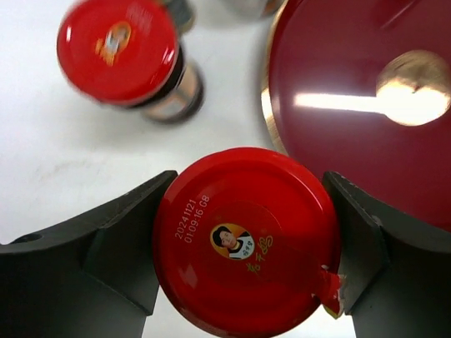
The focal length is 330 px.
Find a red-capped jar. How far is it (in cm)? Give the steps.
Location: (121, 54)
Opposite edges: (76, 87), (176, 36)
Apparent size = sqrt((176 - 76)^2 + (87 - 36)^2) = 112 px
Real size ≈ 6.2 cm
Distance = focal length * real size / apparent size = 330 * 6.2 / 112 = 18.3 cm
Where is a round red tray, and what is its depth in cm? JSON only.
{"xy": [339, 109], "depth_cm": 31.6}
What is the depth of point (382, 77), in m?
0.319
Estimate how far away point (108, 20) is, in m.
0.180
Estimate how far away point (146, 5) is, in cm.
18.1
